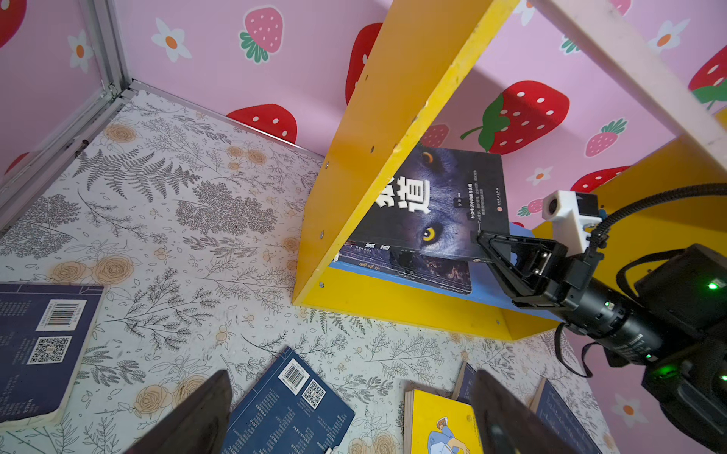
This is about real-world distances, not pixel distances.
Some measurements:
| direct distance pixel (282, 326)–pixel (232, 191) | 247 mm |
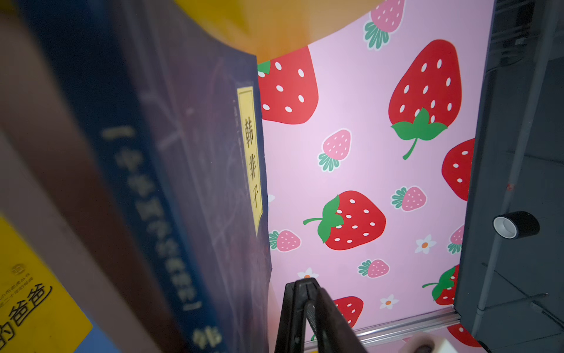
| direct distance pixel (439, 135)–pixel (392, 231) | 254 mm |
